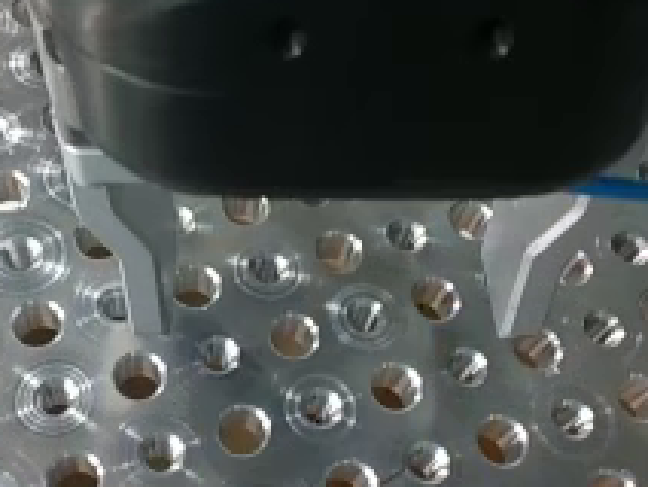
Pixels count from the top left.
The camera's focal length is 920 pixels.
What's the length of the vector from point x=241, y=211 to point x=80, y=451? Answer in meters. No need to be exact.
0.06 m
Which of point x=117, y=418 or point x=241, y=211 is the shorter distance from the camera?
point x=117, y=418
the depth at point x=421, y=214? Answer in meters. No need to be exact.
0.18 m
